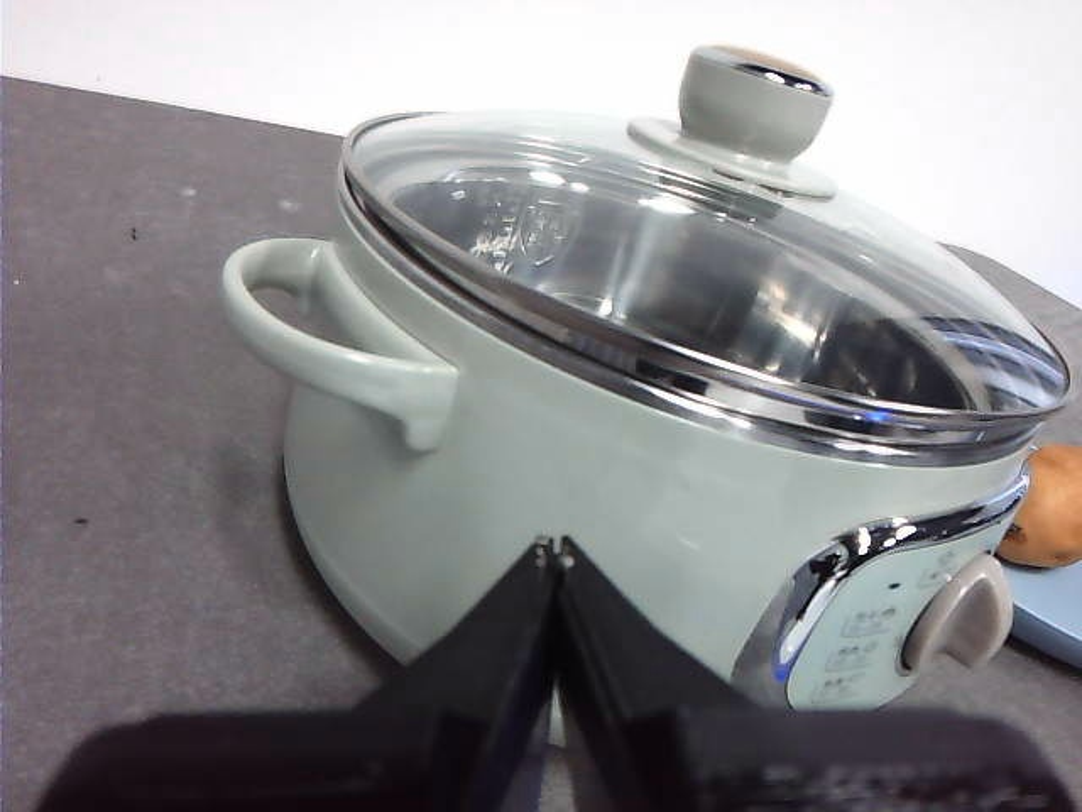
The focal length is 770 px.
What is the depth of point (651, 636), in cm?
9.4
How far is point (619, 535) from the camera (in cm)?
18.3
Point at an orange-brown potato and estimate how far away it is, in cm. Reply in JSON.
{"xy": [1045, 533], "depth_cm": 38.7}
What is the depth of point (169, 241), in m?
0.452
